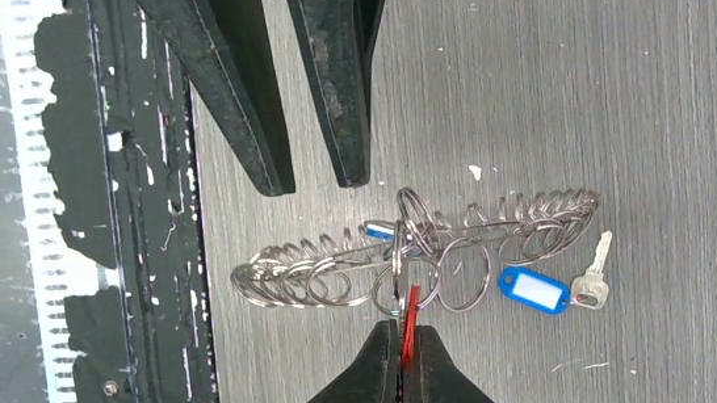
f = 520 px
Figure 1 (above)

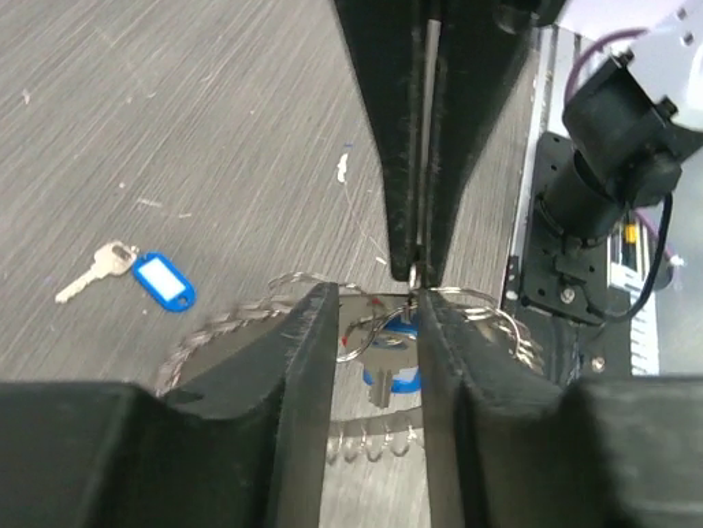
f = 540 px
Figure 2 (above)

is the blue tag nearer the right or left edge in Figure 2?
left

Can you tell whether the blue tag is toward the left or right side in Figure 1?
right

